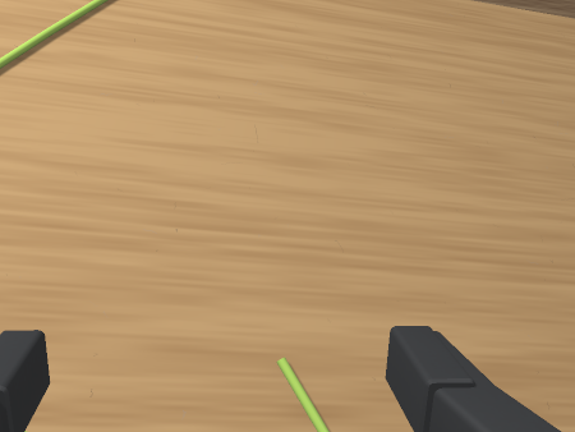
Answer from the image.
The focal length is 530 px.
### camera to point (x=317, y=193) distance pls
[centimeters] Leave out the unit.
25.3

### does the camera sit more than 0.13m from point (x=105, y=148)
yes

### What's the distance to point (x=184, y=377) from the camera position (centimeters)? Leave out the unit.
19.1

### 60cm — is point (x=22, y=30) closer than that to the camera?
yes

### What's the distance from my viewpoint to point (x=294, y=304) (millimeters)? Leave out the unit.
219

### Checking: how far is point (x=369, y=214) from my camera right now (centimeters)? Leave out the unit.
25.5

